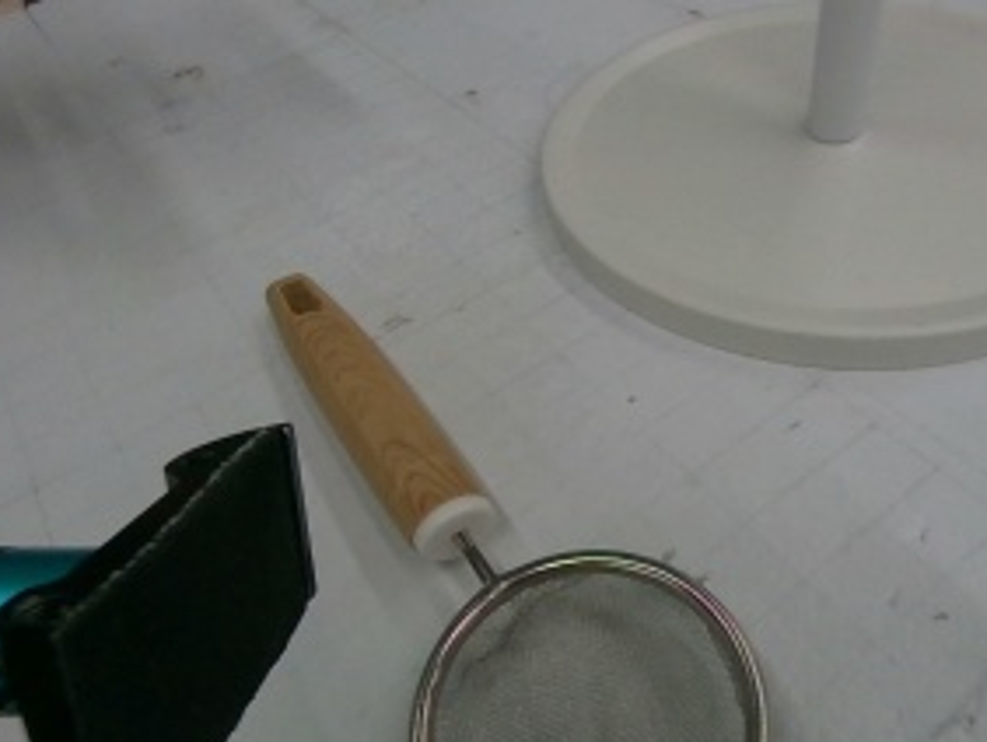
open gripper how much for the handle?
23 millimetres
